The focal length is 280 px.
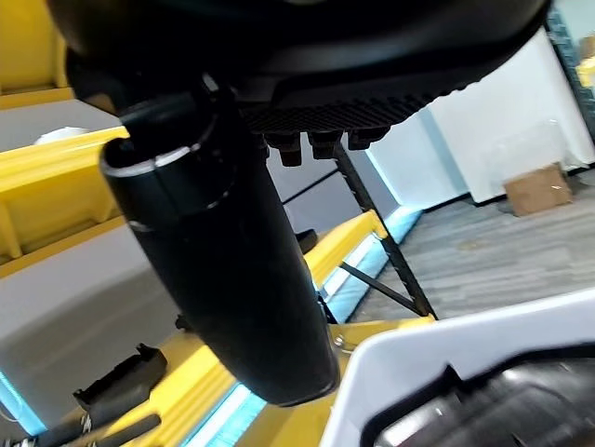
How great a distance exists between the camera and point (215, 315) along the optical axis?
71 millimetres

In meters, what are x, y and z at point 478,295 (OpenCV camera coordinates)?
(0.769, 0.273, 1.207)

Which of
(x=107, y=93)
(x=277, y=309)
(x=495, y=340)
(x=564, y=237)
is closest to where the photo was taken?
(x=107, y=93)

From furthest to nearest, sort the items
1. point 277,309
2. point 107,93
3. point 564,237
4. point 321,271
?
1. point 564,237
2. point 321,271
3. point 277,309
4. point 107,93

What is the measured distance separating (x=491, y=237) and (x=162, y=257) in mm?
1809

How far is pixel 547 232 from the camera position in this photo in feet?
4.321

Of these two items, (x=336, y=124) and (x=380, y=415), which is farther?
(x=380, y=415)

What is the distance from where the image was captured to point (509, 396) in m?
0.312

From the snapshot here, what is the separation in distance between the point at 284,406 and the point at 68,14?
11.6 centimetres

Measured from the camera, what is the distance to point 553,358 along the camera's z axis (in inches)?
12.16

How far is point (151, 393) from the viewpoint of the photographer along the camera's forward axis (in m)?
0.479

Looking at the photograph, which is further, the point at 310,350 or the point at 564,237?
the point at 564,237

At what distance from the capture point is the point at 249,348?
0.078 m

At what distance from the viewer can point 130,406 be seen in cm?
45.6

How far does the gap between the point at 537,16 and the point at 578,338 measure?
38.3 centimetres

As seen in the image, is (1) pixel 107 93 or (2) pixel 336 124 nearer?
(1) pixel 107 93

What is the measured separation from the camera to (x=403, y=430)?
356 millimetres

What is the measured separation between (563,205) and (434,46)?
70.99 inches

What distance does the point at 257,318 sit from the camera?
0.240 feet

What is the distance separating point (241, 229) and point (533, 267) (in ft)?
4.877

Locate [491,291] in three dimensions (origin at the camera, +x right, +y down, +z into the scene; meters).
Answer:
(0.810, 0.248, 1.186)

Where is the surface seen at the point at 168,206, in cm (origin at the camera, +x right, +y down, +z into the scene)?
(-2.6, -0.5, 5.6)

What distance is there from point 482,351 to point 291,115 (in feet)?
1.291
